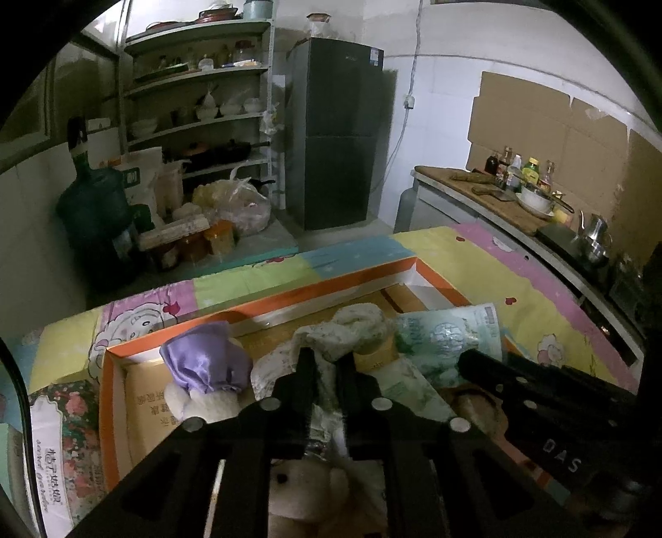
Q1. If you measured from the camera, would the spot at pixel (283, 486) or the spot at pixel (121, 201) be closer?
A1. The spot at pixel (283, 486)

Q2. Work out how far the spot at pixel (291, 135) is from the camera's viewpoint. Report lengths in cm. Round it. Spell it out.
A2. One hundred sixty-one centimetres

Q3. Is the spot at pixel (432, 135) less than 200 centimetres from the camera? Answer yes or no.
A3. Yes

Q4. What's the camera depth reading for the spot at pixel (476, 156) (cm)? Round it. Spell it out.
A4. One hundred fifteen centimetres

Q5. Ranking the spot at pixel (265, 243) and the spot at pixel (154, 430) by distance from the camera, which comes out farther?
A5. The spot at pixel (265, 243)

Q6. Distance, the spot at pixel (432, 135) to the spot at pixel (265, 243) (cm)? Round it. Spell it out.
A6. One hundred thirty-seven centimetres

